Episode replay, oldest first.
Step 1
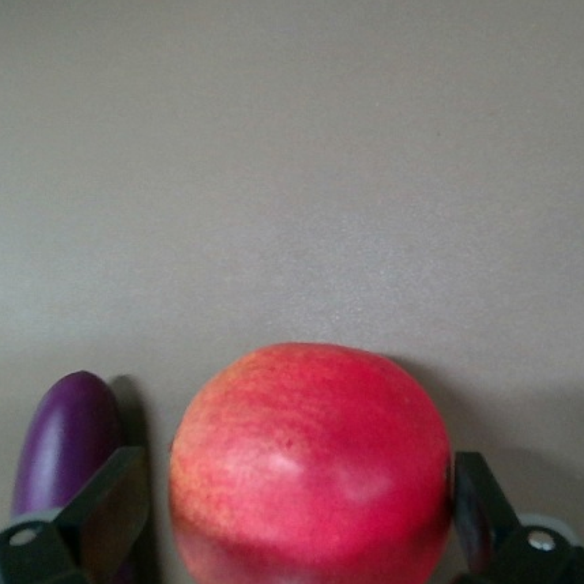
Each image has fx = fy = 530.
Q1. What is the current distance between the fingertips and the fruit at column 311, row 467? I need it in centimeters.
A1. approximately 4.3 centimeters

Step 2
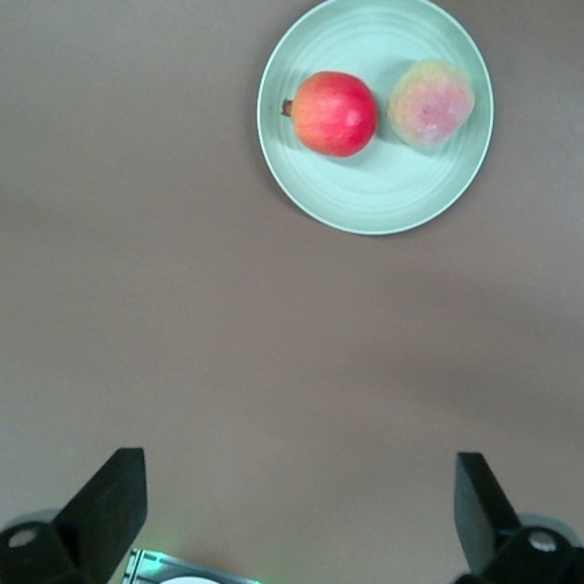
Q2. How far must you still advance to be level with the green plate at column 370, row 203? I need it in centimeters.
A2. approximately 39.1 centimeters

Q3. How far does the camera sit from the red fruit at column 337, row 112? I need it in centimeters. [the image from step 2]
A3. approximately 44.6 centimeters

